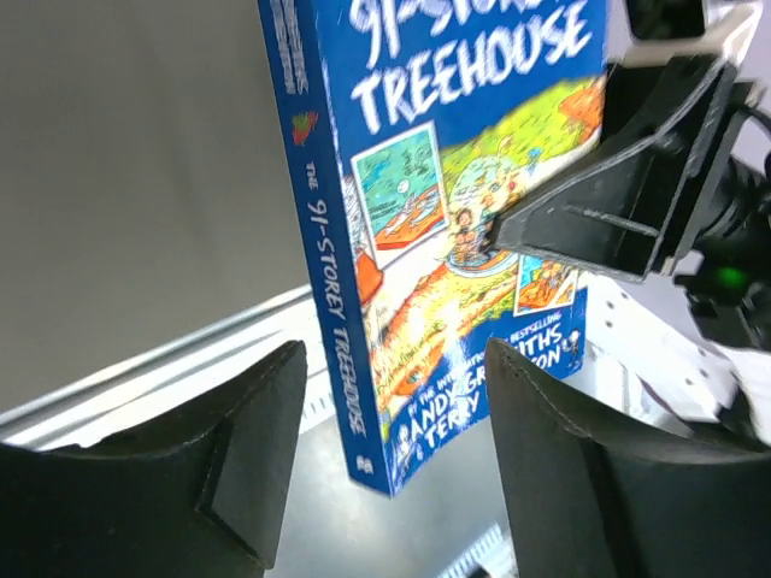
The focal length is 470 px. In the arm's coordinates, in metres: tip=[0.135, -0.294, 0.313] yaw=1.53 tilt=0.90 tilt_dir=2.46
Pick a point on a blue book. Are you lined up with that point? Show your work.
Blue book: at (427, 111)
Going straight down, the gripper lands at: (352, 332)
Gap right in the picture ≈ 0.024 m
Gap up in the picture ≈ 0.076 m
Picture right, in the arm's axes = (cos(yaw), sin(yaw)) = (cos(1.53), sin(1.53)) = (0.041, 0.999)
Picture up, in the arm's axes = (-sin(yaw), cos(yaw)) = (-0.999, 0.041)
Move = gap right · picture right + gap up · picture up = 0.024 · (0.041, 0.999) + 0.076 · (-0.999, 0.041) = (-0.075, 0.027) m
Goal = tip + move = (0.135, -0.294) + (-0.075, 0.027) = (0.060, -0.267) m
Length of the move = √((-0.075)² + 0.027²) = 0.080 m
Lined up (within 0.02 m)? 0.080 ≥ 0.02, so no
